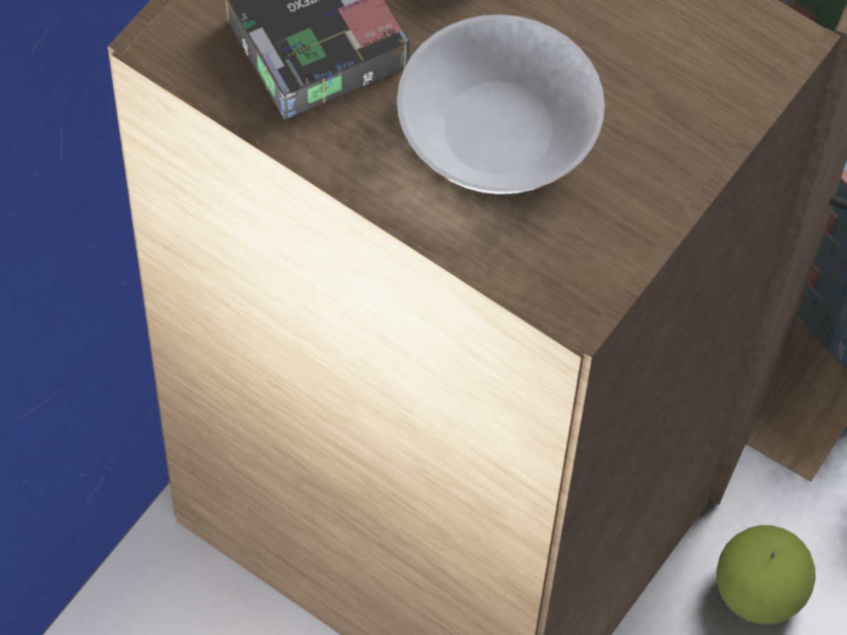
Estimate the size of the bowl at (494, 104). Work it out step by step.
Real span: about 11.6 cm
Endpoints: (397, 104), (603, 104)
Span in pixels = 603 - 397 = 206 px
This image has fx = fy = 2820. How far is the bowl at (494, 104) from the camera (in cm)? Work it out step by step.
Depth = focal length * real span / span in pixels = 2820 * 11.6 / 206 = 158.8 cm
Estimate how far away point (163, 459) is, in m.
2.95
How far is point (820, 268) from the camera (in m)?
2.25
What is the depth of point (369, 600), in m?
2.10
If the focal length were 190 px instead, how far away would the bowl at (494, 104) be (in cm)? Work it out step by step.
Depth = focal length * real span / span in pixels = 190 * 11.6 / 206 = 10.7 cm
